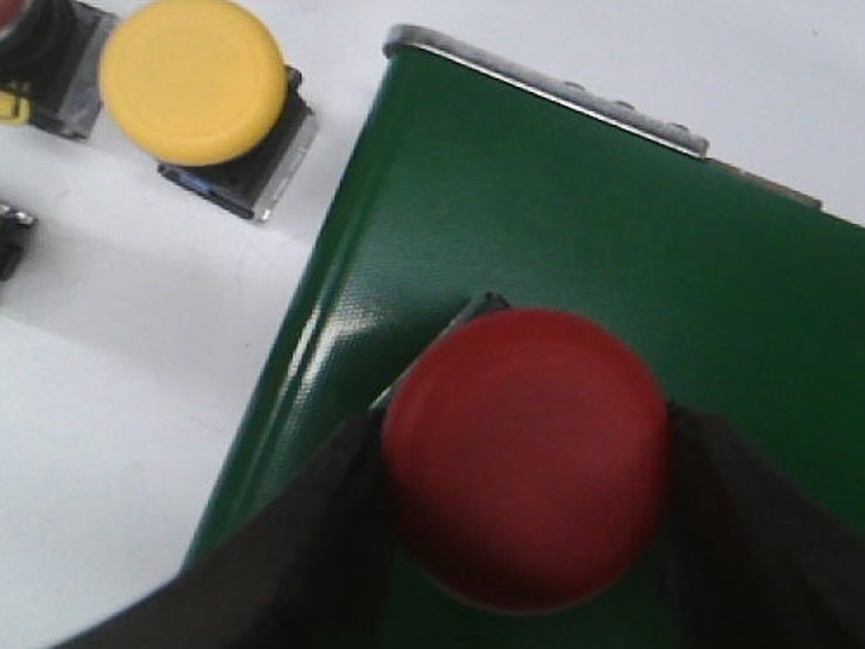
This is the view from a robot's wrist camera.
Question: Cropping away the lower part of the picture bit by bit, which of the yellow button at column 189, row 68 or the red button at column 526, row 441 is the last to remain?
Answer: The yellow button

Question: Which one, the red button at column 526, row 441 or the yellow button at column 189, row 68, is not the rightmost of the two?
Answer: The yellow button

Question: To crop this photo so the yellow button at column 189, row 68 is cut out but the red button at column 526, row 441 stays in, which side should be trimmed: left or right?
Answer: Left

